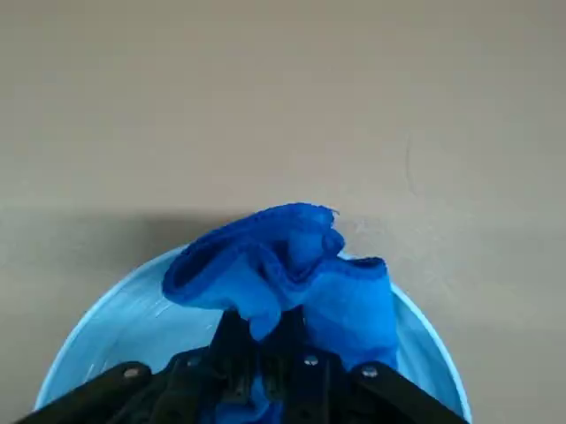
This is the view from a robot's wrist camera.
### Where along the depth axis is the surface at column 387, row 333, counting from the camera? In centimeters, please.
13.6 cm.

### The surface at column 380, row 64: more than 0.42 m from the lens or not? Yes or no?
No.

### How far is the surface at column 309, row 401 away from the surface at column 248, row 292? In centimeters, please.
5.2 cm.

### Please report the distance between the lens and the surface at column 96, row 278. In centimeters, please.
17.7 cm.

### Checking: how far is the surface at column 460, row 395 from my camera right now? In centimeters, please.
15.1 cm.

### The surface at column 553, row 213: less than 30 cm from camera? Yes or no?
Yes.

